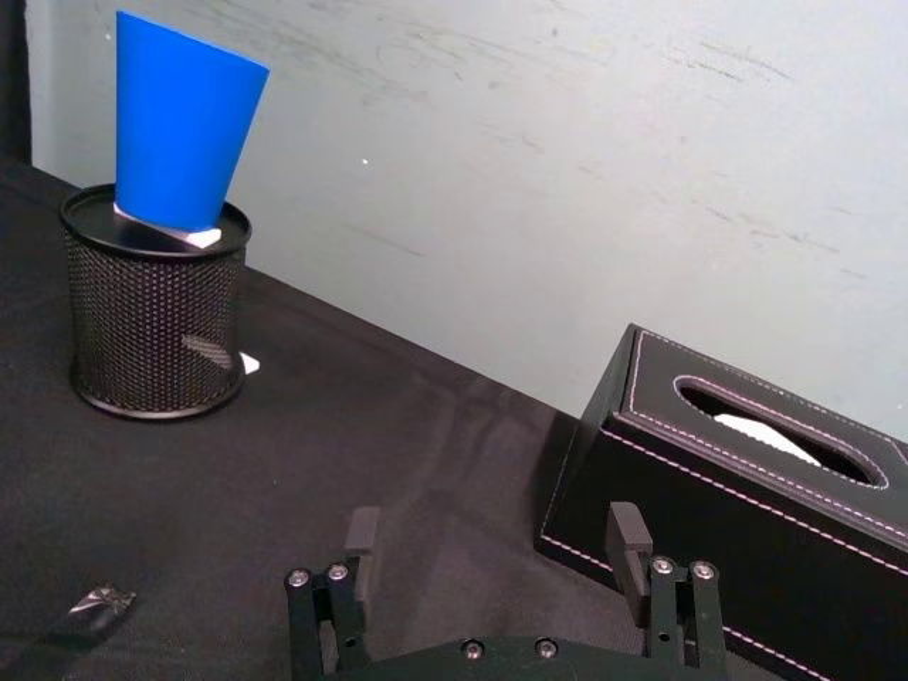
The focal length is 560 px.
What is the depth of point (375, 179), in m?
0.72
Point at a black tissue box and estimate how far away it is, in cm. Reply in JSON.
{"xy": [752, 495], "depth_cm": 24.7}
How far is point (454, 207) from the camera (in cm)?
69.8
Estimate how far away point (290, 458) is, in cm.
29.7
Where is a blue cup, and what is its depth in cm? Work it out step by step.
Pixel: (182, 121)
Opposite edges: (137, 235), (194, 39)
Apparent size = √((194 − 137)² + (235 − 39)²) = 204 px
Real size ≈ 9.0 cm
Distance from the camera = focal length × real size ÷ apparent size = 560 × 9.0 ÷ 204 = 24.7 cm
